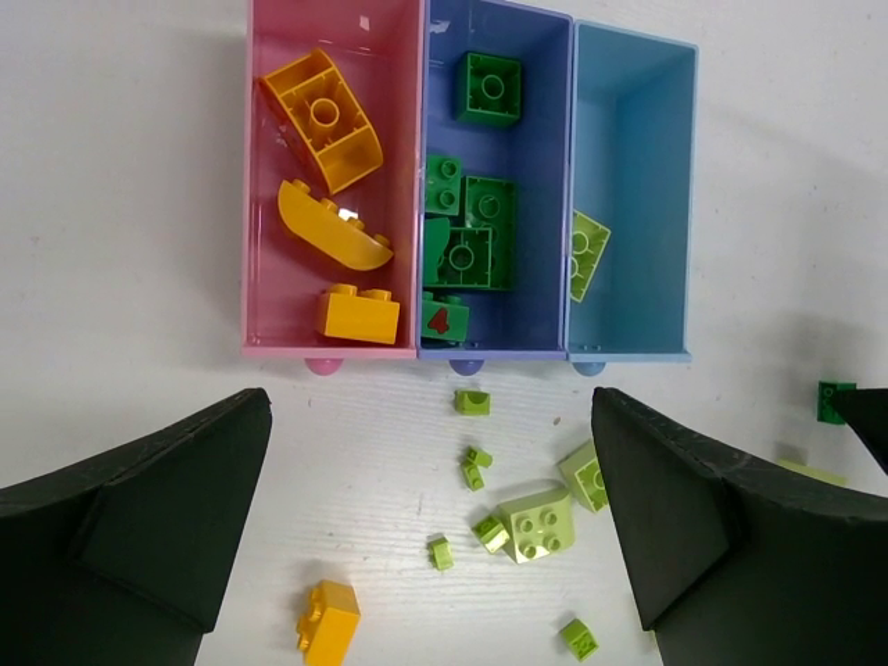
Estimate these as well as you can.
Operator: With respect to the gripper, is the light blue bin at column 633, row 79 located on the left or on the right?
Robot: right
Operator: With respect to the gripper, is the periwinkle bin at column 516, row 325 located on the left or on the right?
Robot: right
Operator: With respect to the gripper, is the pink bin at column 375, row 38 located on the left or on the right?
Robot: left
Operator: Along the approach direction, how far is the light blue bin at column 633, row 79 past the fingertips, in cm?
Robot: About 23.6 cm, forward only.
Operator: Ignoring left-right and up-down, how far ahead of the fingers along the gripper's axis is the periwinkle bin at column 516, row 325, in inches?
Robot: 4.7 in along the approach axis.
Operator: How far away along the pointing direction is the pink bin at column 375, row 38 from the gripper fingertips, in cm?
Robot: 21.7 cm or so.
